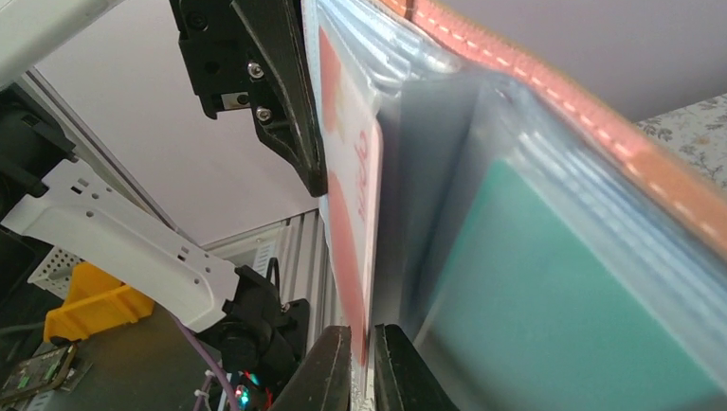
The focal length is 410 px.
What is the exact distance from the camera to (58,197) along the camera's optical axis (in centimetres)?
32.1

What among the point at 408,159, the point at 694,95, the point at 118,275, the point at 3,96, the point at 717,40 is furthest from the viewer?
the point at 694,95

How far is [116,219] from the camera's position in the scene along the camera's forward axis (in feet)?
1.155

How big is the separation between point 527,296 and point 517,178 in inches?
0.94

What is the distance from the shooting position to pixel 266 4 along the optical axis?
145 millimetres

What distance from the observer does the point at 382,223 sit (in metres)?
0.089

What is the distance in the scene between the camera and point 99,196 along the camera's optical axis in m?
0.350

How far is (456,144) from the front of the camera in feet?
0.251

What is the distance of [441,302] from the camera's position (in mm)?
100

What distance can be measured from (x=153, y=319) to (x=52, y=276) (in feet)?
0.998

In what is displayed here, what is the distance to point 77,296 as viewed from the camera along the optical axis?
0.728 m

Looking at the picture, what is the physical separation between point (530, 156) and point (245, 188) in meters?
0.699

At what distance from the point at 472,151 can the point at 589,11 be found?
609 millimetres

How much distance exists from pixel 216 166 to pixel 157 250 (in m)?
0.341

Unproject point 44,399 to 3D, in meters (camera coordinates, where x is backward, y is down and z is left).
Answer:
(-0.639, 0.308, 0.507)

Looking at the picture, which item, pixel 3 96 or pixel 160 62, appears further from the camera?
pixel 160 62

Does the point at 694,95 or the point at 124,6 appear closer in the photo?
the point at 124,6

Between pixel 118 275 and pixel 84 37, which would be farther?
pixel 84 37

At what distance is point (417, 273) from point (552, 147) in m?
0.050

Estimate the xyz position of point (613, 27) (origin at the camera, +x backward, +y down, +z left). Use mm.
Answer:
(-562, -248, -349)

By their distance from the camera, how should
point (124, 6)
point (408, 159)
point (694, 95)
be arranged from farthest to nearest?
1. point (694, 95)
2. point (124, 6)
3. point (408, 159)

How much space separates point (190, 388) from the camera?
0.544m

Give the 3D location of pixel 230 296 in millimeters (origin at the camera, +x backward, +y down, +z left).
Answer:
(-411, 92, 134)
